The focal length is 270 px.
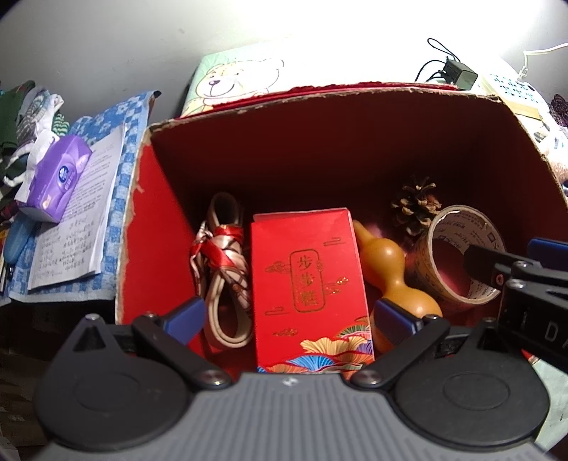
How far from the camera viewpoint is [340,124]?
0.18 metres

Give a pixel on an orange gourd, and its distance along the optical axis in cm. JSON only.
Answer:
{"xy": [390, 266], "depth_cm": 19.7}

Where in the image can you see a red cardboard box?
[522,149]

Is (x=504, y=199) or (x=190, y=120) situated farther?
(x=504, y=199)

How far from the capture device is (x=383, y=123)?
0.18 metres

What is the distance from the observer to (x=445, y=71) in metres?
0.33

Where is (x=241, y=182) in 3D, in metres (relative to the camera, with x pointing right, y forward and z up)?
(-0.044, 0.221, 0.046)

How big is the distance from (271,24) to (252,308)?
0.54 meters

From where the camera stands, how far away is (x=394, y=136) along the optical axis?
19.6 cm

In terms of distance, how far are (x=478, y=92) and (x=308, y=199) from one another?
1.376 feet

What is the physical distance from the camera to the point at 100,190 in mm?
325

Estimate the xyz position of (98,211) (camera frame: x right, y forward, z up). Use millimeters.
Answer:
(-281, 305, 35)

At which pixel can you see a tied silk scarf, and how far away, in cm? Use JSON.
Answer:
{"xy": [223, 269], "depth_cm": 19.0}

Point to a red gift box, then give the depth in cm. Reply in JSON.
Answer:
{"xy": [309, 284], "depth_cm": 18.6}

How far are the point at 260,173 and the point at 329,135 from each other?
65 mm

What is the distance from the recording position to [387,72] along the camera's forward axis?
0.37 metres

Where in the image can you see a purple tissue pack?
(58, 174)

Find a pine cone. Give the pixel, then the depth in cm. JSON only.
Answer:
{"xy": [415, 205], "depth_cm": 22.0}

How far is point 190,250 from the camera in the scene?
0.21 meters

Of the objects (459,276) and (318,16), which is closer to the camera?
(459,276)

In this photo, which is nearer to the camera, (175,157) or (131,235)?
(131,235)

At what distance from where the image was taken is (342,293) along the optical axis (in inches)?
7.12

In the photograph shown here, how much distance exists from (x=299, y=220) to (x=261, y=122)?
8.1cm
